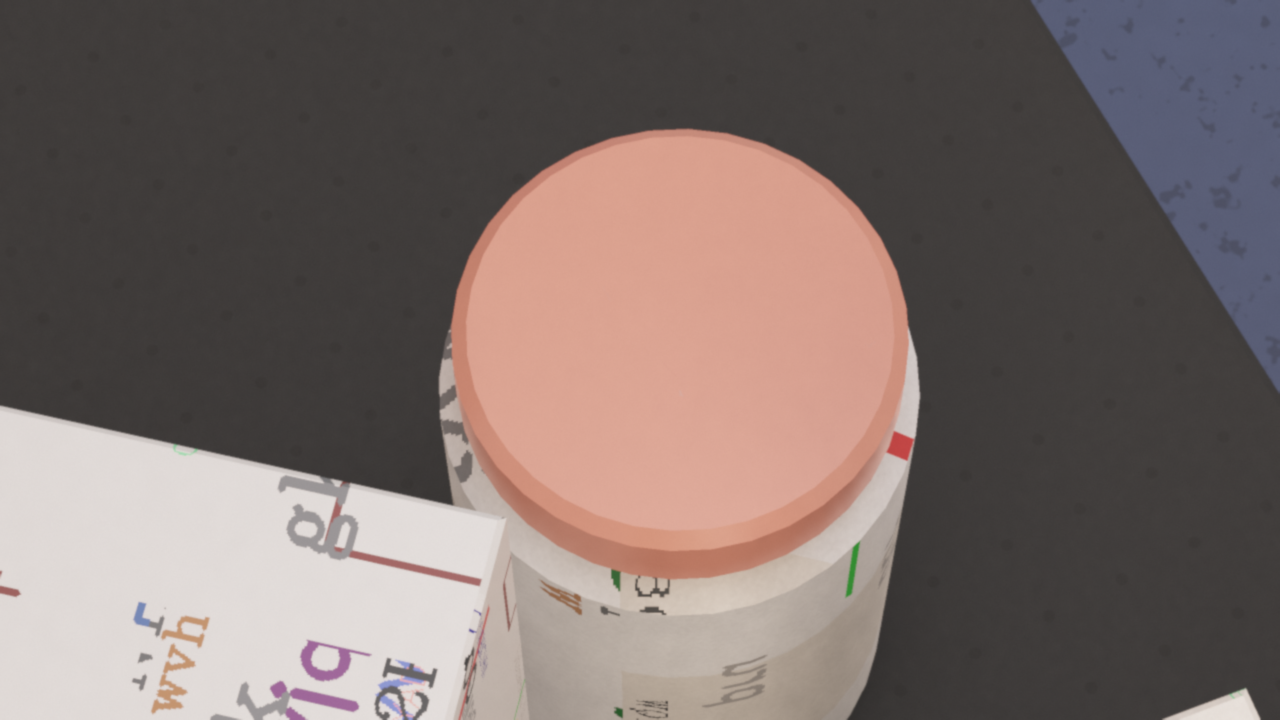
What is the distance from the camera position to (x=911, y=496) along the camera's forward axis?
0.58 metres

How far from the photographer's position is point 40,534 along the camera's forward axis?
401 millimetres

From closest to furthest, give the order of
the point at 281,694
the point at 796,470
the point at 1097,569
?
the point at 281,694
the point at 796,470
the point at 1097,569

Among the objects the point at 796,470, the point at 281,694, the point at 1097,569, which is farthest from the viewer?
the point at 1097,569

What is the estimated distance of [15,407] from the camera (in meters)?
0.59

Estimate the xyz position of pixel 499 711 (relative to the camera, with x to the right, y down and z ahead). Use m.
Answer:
(-0.017, 0.043, 0.437)

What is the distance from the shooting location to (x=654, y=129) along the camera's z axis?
0.61 m

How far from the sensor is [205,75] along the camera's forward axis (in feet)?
2.00

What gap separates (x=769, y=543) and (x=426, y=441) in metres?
0.14

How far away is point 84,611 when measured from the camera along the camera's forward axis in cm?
39.7

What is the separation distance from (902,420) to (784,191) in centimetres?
3.5

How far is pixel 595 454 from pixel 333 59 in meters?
0.17

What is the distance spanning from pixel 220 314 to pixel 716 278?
0.15 meters

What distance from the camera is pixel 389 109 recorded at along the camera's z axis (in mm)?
608

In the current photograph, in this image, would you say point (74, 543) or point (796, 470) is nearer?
point (74, 543)

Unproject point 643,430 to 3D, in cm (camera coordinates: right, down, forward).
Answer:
(0.0, 0.9, 45.7)

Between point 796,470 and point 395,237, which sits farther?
point 395,237

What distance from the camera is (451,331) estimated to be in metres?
0.48

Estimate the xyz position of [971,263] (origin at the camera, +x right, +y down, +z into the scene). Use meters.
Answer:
(0.055, -0.016, 0.597)

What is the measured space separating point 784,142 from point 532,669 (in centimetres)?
12.7

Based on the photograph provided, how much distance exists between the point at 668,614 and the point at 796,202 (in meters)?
0.06

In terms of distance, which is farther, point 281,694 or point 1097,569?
point 1097,569

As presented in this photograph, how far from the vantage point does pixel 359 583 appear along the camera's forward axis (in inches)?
15.69
